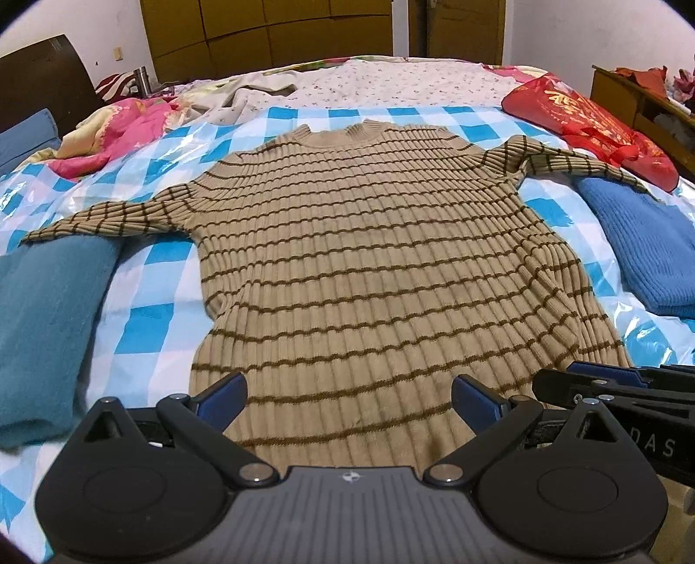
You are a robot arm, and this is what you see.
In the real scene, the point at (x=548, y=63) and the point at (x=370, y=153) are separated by 262.0 cm, point to point.
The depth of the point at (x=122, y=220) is 29.4 cm.
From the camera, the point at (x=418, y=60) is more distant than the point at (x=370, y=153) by 53.4 cm.
